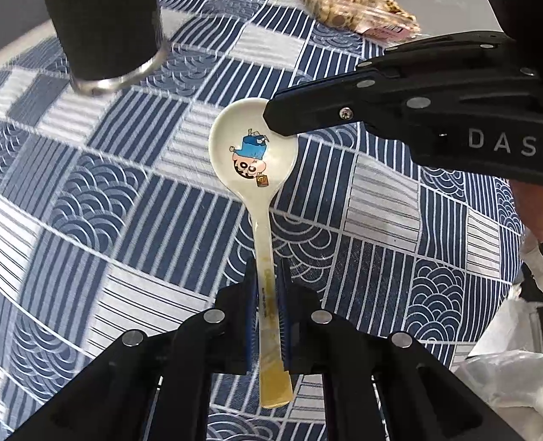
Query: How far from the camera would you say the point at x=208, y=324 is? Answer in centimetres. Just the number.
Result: 7.8
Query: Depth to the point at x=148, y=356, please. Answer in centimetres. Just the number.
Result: 6.6
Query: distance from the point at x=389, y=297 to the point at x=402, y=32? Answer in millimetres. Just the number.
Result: 366
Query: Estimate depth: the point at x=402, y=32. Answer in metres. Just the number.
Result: 0.281
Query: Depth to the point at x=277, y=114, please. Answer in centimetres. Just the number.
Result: 10.5
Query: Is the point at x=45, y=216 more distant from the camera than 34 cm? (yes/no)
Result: No.
